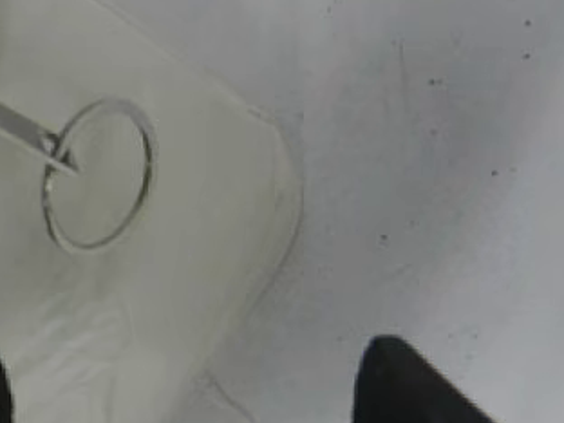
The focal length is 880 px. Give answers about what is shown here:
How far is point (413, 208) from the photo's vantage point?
20.2 cm

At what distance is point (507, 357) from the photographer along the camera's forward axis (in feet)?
0.614

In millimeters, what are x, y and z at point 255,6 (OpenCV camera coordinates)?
(-7, -53, 232)

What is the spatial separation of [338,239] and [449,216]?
0.025 m

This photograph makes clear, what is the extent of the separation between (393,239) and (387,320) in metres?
0.018

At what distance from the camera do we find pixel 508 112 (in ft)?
0.653

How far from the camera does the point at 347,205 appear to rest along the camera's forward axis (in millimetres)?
209

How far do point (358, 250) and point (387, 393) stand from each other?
10.1cm

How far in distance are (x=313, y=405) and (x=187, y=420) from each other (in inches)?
1.33

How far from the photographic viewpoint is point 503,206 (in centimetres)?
19.5

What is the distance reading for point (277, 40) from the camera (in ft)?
0.744

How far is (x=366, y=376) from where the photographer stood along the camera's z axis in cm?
11.3

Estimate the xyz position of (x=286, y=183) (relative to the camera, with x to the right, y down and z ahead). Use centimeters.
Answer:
(0.1, -0.7, 21.5)

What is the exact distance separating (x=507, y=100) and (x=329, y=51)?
0.147ft

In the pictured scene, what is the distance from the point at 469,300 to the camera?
0.193 m

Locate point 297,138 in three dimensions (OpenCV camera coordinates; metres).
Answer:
(0.004, -0.018, 0.218)

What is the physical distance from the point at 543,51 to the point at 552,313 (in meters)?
0.057

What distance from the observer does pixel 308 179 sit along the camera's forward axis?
21.4 centimetres
